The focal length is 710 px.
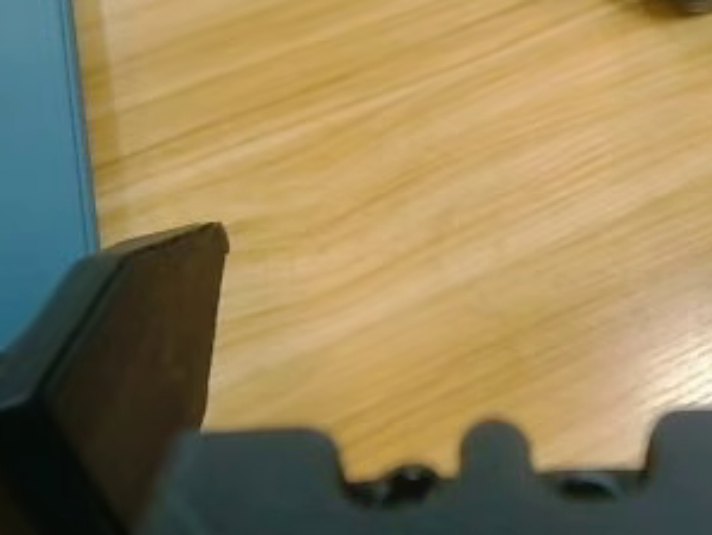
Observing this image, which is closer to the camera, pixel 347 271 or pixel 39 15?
pixel 347 271

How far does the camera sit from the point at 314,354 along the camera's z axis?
0.29 meters

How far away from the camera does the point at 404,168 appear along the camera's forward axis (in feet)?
1.01

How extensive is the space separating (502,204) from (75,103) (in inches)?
7.14

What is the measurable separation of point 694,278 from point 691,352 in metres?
0.03

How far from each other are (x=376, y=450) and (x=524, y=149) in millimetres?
142

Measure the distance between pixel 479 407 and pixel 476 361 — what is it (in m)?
0.02

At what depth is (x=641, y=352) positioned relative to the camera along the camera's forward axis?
0.28 meters

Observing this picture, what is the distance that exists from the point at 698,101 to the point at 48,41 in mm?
287

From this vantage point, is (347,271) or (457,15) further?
(457,15)

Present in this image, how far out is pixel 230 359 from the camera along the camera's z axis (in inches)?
11.50

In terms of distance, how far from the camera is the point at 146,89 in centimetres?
32.6

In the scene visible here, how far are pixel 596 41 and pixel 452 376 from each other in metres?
0.17

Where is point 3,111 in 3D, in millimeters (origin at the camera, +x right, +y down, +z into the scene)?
(-145, -65, 326)

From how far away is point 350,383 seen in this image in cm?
28.5

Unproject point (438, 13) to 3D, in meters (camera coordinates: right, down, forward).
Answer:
(0.038, -0.117, 0.326)

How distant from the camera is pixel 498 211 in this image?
0.30m

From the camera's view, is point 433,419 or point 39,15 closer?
point 433,419

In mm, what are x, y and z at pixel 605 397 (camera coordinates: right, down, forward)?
(100, 53, 274)

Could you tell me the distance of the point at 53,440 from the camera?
8.4cm

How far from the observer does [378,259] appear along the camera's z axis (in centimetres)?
29.8
